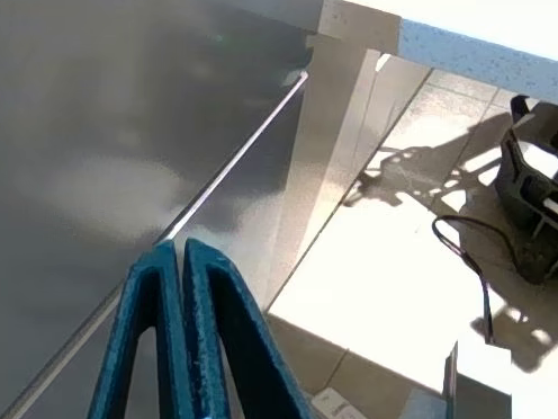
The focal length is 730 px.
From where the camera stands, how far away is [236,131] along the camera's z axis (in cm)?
62.8

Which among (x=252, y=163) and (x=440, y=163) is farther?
(x=440, y=163)

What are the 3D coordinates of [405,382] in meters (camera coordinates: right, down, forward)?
(0.237, 0.334, 1.457)

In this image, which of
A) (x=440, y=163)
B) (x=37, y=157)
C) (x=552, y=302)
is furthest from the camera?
(x=440, y=163)

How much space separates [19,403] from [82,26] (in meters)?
0.247

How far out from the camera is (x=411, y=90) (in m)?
2.135

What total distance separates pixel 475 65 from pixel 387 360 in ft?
2.904

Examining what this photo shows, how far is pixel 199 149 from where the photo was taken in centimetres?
56.8

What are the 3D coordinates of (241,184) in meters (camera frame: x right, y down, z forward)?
(-0.037, -0.023, 0.699)

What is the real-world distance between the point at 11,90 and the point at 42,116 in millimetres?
32

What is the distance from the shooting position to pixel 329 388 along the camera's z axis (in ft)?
4.660

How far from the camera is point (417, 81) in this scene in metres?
2.173

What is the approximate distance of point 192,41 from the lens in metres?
0.480

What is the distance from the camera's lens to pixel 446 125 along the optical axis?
2.163 metres

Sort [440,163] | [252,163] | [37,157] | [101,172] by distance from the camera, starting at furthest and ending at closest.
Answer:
[440,163], [252,163], [101,172], [37,157]

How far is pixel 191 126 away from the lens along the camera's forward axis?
21.07 inches

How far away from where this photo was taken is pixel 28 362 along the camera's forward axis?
0.440 meters

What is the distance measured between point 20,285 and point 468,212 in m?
1.583

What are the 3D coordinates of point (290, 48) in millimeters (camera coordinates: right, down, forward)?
(7, -138, 674)

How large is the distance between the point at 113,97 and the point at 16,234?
3.80 inches

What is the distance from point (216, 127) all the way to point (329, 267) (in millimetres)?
1122

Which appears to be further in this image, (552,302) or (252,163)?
(552,302)

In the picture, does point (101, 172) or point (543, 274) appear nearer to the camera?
point (101, 172)
